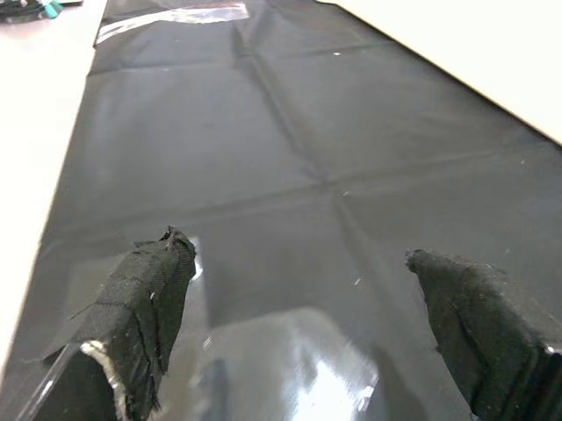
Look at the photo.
- the point at 216,374 range from camera: 13 cm
- viewer distance to the point at 167,32: 38 cm
- the point at 167,32–the point at 216,374 distance: 37 cm
- farther target (the point at 251,97, the point at 154,203): the point at 251,97
- camera range to the point at 305,30: 40 cm
- the point at 450,80 range from camera: 30 cm
